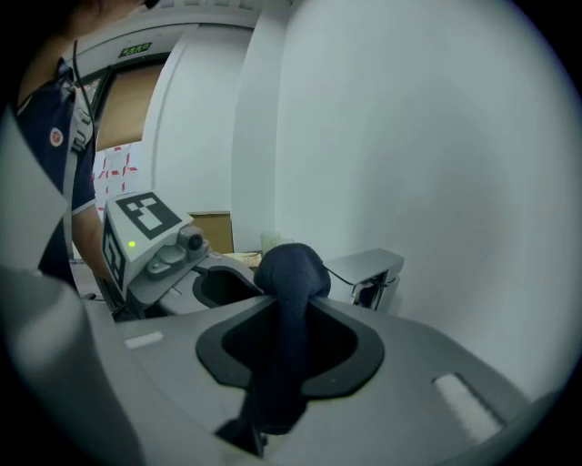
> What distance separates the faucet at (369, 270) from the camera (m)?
Depth: 0.11 meters.
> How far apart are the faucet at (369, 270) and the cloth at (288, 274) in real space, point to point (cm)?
Estimated: 7 centimeters.
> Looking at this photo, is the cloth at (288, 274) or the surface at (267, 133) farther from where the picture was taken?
Probably the surface at (267, 133).
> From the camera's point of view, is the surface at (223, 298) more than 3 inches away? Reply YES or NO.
YES.
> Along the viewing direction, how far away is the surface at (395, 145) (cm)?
Close to 16 centimeters.
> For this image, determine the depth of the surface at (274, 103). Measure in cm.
About 51 centimeters.
